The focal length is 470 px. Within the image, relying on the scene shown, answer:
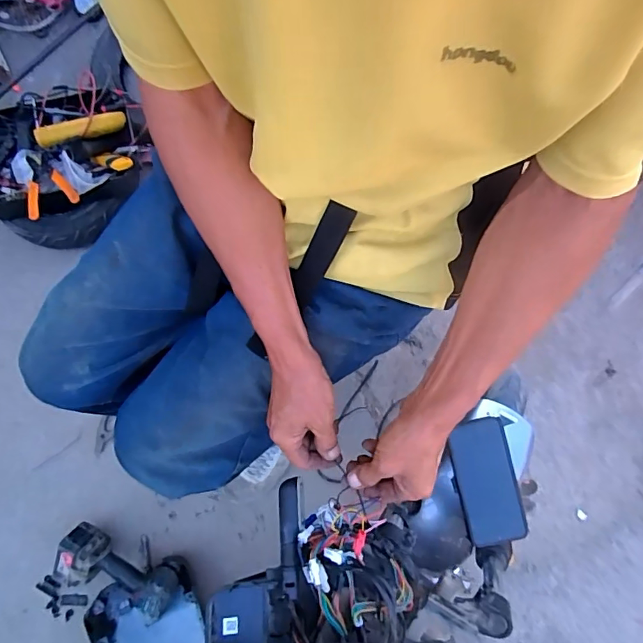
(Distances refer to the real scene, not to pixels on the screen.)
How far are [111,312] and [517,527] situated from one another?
0.586 metres

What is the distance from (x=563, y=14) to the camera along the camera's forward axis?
22.1 cm

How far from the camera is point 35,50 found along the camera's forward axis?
1131mm

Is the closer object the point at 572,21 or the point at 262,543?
the point at 572,21

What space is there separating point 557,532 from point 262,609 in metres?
0.779

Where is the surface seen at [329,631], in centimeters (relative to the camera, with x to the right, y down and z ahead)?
(0.8, 30.4, 45.5)

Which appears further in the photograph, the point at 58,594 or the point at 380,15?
the point at 58,594

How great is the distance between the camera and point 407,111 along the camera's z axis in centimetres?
28.0

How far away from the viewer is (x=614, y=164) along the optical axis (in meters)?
0.327

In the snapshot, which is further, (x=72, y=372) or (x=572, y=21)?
(x=72, y=372)

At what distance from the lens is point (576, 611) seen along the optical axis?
0.965 metres

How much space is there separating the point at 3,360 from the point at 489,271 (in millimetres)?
1064

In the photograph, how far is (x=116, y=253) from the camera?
0.548 m

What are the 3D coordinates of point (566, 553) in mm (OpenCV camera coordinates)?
(514, 491, 991)

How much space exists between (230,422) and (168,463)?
0.089 metres

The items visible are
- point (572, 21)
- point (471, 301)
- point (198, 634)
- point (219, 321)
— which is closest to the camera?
point (572, 21)

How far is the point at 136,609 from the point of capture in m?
0.929

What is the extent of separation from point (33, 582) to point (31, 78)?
1105 mm

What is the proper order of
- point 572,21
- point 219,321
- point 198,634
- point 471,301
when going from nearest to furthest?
1. point 572,21
2. point 471,301
3. point 219,321
4. point 198,634

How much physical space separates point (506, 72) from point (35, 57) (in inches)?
49.73

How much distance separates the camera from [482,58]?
0.262 metres

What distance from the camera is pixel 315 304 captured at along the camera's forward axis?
0.495 meters

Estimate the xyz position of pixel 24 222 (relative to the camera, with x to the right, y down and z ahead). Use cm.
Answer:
(-62.4, -20.5, 98.6)
